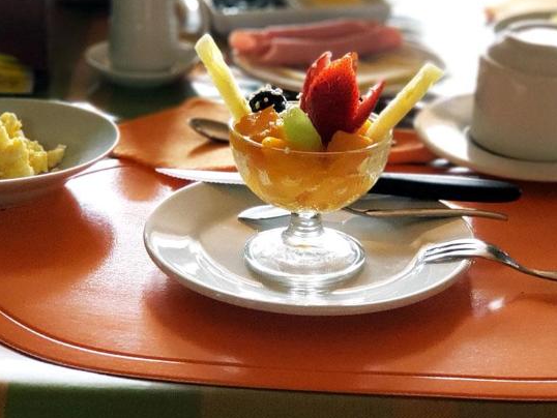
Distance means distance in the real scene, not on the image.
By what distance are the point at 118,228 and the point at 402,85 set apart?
1.43ft

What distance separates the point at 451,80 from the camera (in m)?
1.24

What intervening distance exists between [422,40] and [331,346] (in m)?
0.72

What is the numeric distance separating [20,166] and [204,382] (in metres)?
0.28

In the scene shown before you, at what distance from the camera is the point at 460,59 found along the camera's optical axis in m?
1.31

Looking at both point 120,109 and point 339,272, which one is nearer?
point 339,272

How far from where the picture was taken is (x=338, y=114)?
2.49 ft

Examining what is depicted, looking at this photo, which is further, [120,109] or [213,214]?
[120,109]

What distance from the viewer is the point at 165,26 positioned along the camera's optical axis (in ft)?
3.90

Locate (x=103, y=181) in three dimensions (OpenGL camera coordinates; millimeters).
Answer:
(-139, 22, -951)

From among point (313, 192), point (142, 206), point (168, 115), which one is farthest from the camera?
point (168, 115)

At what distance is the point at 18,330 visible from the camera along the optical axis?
0.72m

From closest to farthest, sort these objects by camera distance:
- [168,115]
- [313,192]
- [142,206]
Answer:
[313,192]
[142,206]
[168,115]

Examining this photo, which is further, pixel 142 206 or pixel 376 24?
pixel 376 24

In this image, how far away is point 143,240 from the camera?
0.81 metres

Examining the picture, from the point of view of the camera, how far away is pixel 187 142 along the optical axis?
3.42 feet

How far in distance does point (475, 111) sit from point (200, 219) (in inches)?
11.5

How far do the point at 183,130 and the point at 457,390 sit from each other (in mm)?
471

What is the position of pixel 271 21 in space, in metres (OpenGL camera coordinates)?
(-0.01, 0.21, -1.33)

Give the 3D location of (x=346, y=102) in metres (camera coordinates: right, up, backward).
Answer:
(0.04, 0.07, -0.76)

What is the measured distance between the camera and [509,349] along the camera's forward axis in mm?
714

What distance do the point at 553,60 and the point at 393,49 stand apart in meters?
0.35

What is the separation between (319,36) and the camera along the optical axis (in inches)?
49.1
